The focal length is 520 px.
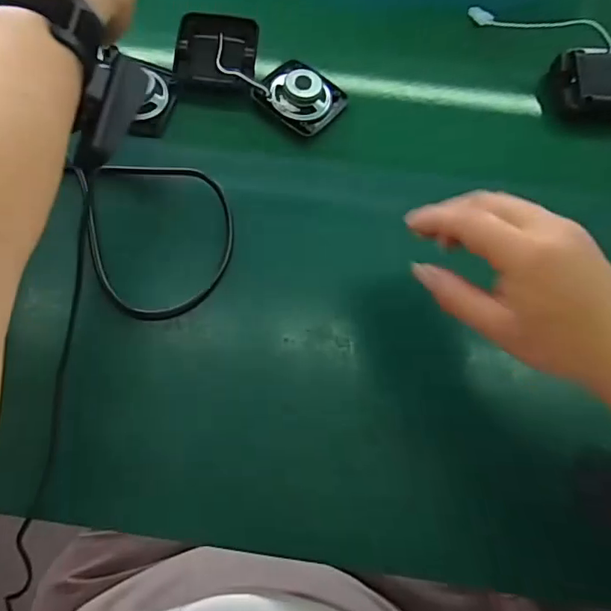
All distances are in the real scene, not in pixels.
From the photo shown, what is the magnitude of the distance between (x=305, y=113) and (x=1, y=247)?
1.032ft

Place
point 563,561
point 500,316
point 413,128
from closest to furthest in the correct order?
1. point 500,316
2. point 563,561
3. point 413,128

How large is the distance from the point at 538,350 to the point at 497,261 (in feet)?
0.16

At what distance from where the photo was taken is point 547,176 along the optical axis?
0.49m

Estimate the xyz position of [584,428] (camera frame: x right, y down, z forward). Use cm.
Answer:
(18.1, 7.7, 39.7)

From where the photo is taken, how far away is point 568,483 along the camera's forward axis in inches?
16.04

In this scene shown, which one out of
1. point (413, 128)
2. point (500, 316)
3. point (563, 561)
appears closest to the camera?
point (500, 316)

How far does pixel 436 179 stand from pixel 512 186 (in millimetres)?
64

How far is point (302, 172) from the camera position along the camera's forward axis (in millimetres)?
507

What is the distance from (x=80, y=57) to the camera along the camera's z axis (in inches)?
9.29

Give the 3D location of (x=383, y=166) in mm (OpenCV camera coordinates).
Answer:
(71, -136, 497)

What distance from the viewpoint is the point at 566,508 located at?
0.41m

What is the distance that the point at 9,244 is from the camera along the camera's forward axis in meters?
0.21

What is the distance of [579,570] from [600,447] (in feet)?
0.27

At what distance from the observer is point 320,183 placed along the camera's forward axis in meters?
0.51

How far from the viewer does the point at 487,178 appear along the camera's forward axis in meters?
0.48

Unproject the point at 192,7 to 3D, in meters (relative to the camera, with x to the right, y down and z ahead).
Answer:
(-0.150, -0.399, 0.629)

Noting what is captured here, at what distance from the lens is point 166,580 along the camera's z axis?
0.45 meters

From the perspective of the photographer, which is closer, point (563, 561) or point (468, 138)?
point (563, 561)

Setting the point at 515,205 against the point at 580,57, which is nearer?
the point at 515,205

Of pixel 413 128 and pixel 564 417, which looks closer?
pixel 564 417

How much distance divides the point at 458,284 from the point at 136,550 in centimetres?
39.4

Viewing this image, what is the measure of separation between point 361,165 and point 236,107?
132 millimetres
